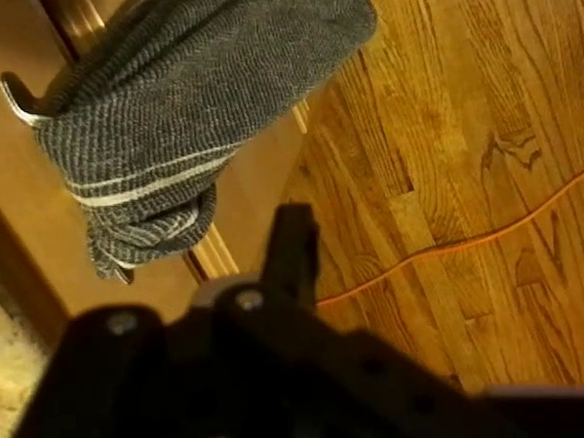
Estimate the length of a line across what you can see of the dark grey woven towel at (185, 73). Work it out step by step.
Physical size ≈ 11.6 cm
Opposite edges: (121, 16), (254, 134)
Size in pixels = sqrt((254 - 121)^2 + (134 - 16)^2) = 178 px
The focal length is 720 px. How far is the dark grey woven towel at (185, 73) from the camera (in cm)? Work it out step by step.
Depth = focal length * physical size / size in pixels = 720 * 11.6 / 178 = 46.9 cm
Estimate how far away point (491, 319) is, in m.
1.380
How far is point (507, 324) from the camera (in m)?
1.382
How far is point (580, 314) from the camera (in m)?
1.360
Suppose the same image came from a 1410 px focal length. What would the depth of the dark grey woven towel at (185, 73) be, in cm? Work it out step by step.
Depth = focal length * physical size / size in pixels = 1410 * 11.6 / 178 = 91.9 cm
